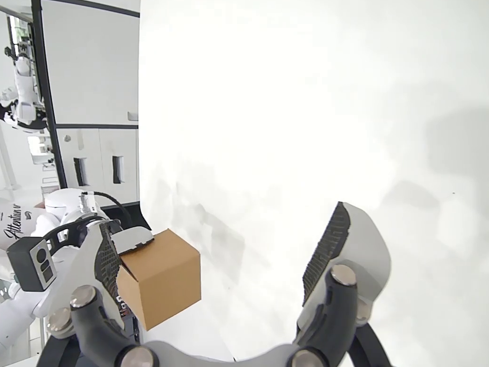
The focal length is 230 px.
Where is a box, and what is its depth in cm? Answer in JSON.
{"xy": [160, 278], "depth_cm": 25.0}
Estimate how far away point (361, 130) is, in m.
0.174
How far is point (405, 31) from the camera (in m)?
0.137
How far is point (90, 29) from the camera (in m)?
0.632
